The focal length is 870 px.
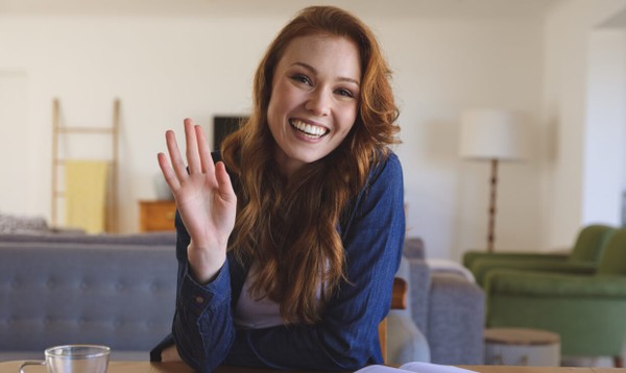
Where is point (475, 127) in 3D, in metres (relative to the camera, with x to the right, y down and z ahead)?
(1.36, -0.50, 7.33)

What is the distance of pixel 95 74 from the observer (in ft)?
27.3

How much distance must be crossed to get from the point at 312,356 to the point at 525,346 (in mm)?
2600

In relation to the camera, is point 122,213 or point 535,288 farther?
point 122,213

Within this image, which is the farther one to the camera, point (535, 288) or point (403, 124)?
point (403, 124)

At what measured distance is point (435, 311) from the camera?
136 inches

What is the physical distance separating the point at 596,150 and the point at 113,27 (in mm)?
4584

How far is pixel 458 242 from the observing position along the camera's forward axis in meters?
8.20

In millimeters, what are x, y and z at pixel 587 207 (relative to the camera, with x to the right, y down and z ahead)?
(2082, 162, 6605)

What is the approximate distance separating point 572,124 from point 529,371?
6.12 metres

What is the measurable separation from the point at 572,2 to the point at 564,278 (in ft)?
11.3

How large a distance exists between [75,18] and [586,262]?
5.31 m

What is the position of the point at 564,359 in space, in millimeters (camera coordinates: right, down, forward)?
(1346, 928, 4660)

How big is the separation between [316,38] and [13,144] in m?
7.75

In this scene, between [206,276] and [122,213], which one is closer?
[206,276]

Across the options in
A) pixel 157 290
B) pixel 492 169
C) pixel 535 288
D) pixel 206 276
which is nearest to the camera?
pixel 206 276

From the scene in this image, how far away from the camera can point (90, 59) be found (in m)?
8.33

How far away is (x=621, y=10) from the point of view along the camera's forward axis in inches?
229

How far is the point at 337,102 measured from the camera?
4.58 feet

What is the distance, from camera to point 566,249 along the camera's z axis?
634cm

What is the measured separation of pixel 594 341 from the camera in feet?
14.6

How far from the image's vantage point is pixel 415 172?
816 centimetres

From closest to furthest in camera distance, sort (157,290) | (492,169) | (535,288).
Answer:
(157,290), (535,288), (492,169)
